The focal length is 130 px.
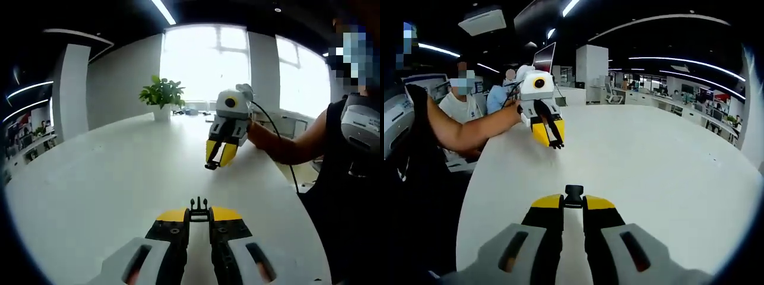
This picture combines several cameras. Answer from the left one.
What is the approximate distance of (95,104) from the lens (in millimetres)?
2292

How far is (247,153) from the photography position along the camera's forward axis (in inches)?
13.46

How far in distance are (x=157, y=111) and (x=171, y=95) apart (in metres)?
0.16

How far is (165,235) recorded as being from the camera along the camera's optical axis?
2.41 inches

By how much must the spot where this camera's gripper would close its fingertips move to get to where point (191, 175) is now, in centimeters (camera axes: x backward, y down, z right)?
(-12.2, 0.4, -0.4)

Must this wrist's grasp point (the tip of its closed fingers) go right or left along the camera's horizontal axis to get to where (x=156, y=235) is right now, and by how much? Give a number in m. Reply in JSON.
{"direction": "left", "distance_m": 0.021}

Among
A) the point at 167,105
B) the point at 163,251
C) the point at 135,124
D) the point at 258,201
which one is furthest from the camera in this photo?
the point at 167,105

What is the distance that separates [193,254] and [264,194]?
151mm

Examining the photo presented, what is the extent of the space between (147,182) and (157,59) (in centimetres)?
267.9

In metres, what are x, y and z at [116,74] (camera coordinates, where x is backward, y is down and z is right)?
(-2.105, -1.703, -1.820)

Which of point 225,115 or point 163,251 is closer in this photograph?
point 163,251

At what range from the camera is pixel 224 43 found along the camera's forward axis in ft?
5.79

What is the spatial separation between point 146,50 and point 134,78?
0.68 metres

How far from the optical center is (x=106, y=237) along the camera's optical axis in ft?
0.33

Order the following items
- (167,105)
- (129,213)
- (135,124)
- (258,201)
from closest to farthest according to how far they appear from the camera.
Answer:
(129,213) < (258,201) < (135,124) < (167,105)

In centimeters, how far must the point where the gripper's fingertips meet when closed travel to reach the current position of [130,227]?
9.8

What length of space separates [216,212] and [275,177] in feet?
0.69

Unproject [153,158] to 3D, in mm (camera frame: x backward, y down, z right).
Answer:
(-319, 25, -109)

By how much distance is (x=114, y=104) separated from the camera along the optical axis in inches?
91.71

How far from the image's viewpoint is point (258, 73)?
1.81 m

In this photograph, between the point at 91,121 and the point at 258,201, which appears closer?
the point at 258,201

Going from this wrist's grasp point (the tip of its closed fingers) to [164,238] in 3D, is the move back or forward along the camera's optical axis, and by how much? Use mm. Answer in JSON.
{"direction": "back", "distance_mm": 66}

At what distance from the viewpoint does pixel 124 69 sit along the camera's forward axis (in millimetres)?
2071

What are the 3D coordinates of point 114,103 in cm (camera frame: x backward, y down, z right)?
(-232.1, -104.2, -187.1)

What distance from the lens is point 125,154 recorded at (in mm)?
337

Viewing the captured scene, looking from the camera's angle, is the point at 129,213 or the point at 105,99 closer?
the point at 129,213

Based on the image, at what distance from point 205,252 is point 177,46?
2884 mm
